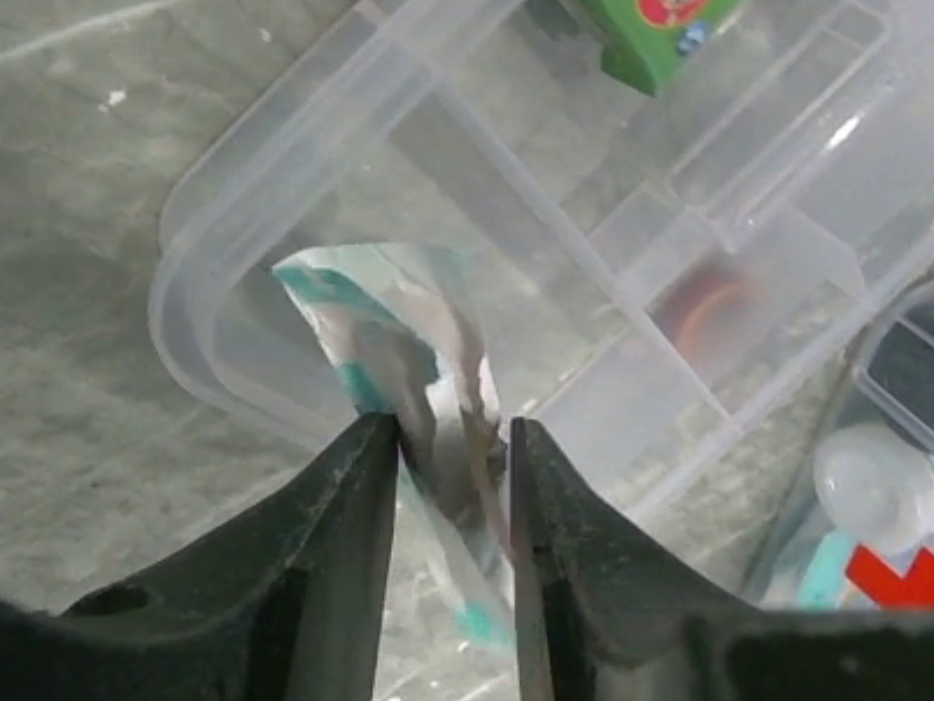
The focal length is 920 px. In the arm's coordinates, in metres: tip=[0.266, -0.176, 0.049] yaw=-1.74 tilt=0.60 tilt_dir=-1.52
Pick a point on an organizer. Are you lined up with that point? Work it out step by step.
Organizer: at (678, 250)
Where the gripper would land if lowered vertically: (494, 442)
Error right in the image ~ 0.077 m
Error up in the image ~ -0.018 m (as if seen from straight overhead; perspective puts the point's pixel above the landing spot)
Image right, in the arm's axes = (cos(yaw), sin(yaw)) = (cos(-1.74), sin(-1.74)) = (-0.168, -0.986)
Image up, in the arm's axes = (-sin(yaw), cos(yaw)) = (0.986, -0.168)
Move = error right * image right + error up * image up = 0.077 * (-0.168, -0.986) + (-0.018) * (0.986, -0.168) = (-0.031, -0.073) m
New position = tip + move = (0.266, -0.176) + (-0.031, -0.073) = (0.235, -0.249) m
Length of the move = sqrt((-0.031)**2 + (-0.073)**2) = 0.079 m
Lined up (within 0.02 m)? 0.079 >= 0.02, so no
